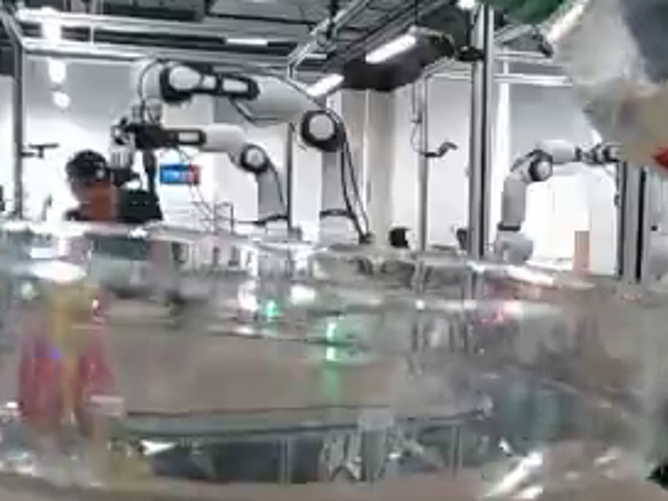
**Question:** Less than 0.17 m between the lens and the spot at (x=337, y=416)?
**Answer:** Yes.

**Question:** Find the distance between the spot at (x=124, y=386) and the camera. No need to be exact.
**Answer:** 0.10 m.

**Question:** How far does the spot at (x=649, y=87) lie from the point of view of this shot? No need to be exact.
**Answer:** 0.19 m.

**Question:** Distance, the spot at (x=649, y=87) to the spot at (x=200, y=406)? No need to be exact.
**Answer:** 0.13 m.

**Question:** How far is it from the spot at (x=558, y=423) over to the spot at (x=104, y=315)? No need to be exact.
**Answer:** 0.05 m.

**Question:** how far is it the spot at (x=337, y=416) to the spot at (x=124, y=386)
No need to be exact.
**Answer:** 0.02 m.

**Question:** Work out how far the spot at (x=104, y=315) is from the camera's viewpoint. No need to be exact.
**Answer:** 0.10 m.

